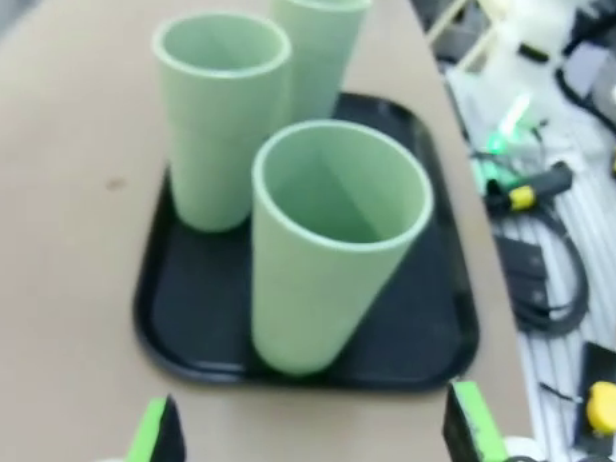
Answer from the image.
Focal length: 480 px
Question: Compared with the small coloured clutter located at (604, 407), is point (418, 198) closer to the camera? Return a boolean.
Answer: true

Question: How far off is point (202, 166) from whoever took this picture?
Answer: 33.4 cm

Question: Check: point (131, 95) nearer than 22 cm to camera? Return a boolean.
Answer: false

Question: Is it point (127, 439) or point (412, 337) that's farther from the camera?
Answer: point (412, 337)

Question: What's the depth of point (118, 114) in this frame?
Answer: 47.5 cm

